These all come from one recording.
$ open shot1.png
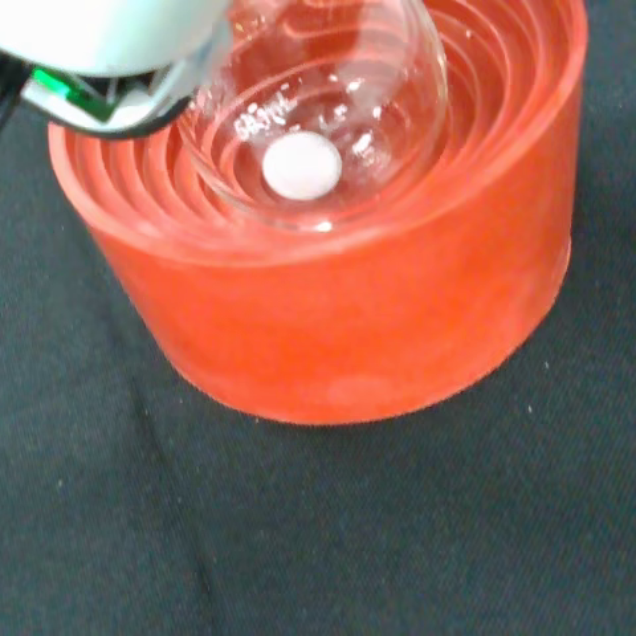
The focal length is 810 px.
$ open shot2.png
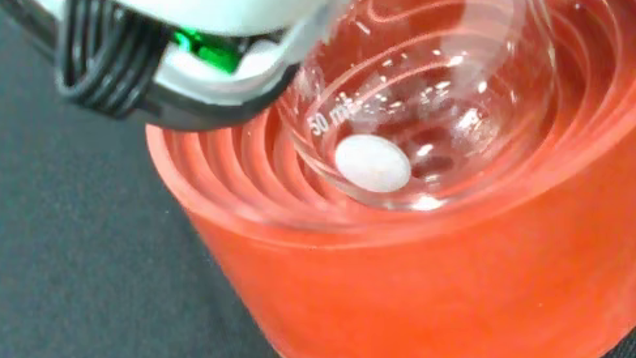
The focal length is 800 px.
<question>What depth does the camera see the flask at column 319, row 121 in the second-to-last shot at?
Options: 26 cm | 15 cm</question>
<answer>15 cm</answer>
